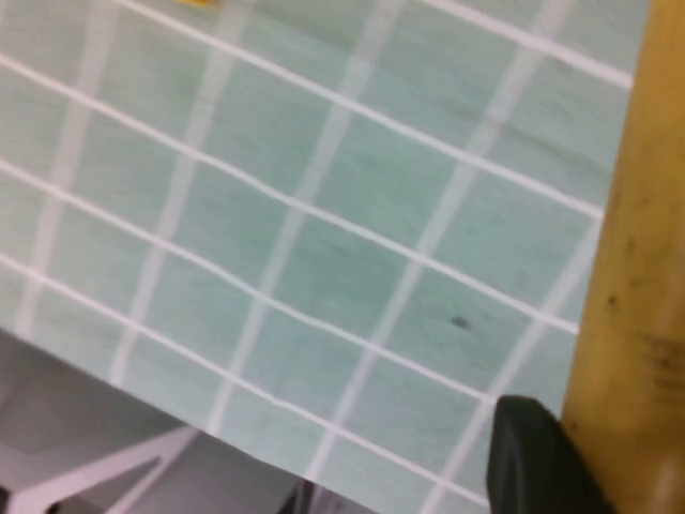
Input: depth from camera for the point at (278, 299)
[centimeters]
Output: 24.2 centimeters.
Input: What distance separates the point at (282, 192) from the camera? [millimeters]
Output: 230 millimeters.
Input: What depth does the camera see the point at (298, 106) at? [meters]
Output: 0.220 meters.
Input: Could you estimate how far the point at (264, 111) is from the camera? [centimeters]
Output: 22.3 centimeters.
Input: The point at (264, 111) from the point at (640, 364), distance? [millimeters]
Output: 162 millimeters.
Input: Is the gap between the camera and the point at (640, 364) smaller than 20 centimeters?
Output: Yes.
